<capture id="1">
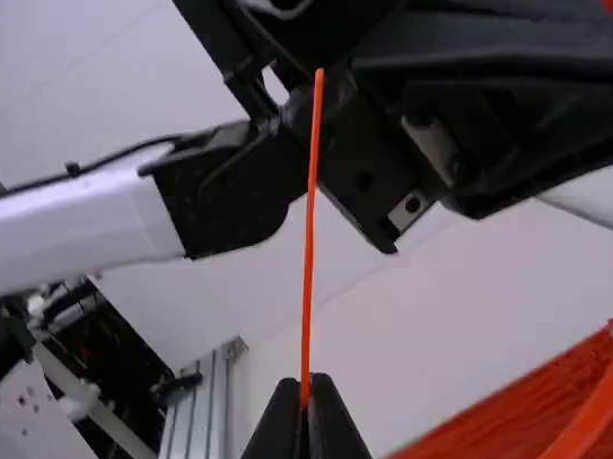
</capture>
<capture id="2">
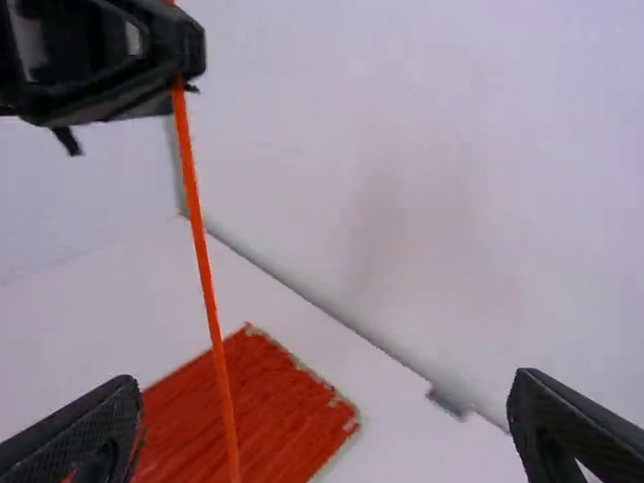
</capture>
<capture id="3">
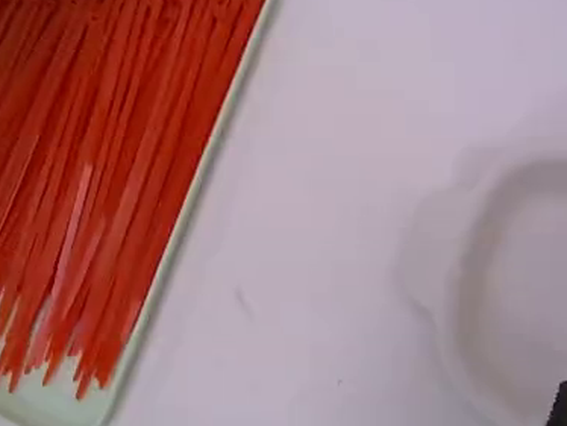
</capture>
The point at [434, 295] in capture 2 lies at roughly 59.7cm from the camera.
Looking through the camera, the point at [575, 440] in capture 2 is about 7.0cm away.
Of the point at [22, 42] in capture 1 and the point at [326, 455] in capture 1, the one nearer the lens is the point at [326, 455] in capture 1.
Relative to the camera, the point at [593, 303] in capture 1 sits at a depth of 55.4cm.
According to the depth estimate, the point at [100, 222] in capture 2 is 85.4cm from the camera.
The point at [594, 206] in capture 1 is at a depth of 68.4cm.
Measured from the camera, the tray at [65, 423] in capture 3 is 36.2cm away.
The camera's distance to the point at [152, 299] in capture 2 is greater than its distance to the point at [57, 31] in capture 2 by 60.4cm.
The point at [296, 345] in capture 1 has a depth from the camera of 82.5cm.
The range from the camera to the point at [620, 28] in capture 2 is 35.1cm.
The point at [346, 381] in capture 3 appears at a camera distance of 33.1cm.
